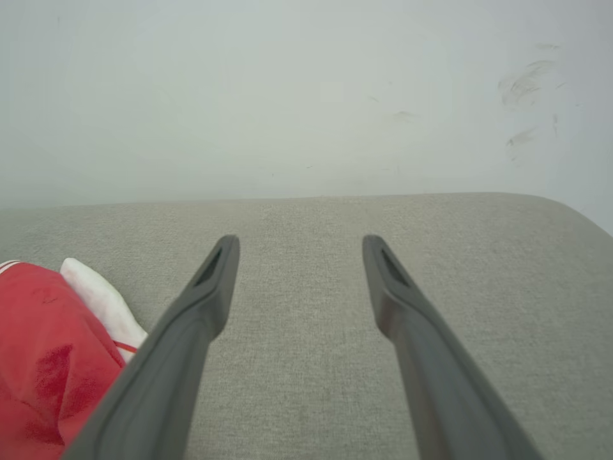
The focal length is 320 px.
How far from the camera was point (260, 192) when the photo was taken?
0.612 m

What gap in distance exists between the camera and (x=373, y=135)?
548 millimetres

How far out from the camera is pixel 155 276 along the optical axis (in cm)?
30.1

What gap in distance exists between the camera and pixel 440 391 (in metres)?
0.063

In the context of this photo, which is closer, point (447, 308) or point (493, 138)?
point (447, 308)

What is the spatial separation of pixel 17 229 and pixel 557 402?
1.988 feet

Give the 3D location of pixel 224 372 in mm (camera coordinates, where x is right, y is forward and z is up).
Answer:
(-58, 218, -100)

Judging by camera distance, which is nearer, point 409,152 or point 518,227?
point 518,227

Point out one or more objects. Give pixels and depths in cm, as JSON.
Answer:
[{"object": "garment", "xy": [19, 344], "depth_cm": 19.4}]

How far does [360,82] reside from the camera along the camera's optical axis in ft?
1.646

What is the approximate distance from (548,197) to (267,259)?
59.6 centimetres

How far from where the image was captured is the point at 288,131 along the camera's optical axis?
547 millimetres

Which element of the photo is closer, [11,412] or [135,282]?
[11,412]

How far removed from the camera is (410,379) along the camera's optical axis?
71 mm

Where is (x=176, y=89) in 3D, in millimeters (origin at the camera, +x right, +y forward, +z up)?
(-217, 509, 234)

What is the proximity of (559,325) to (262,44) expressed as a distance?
0.504 meters

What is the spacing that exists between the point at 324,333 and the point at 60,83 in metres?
0.603

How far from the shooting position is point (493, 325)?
0.245 m
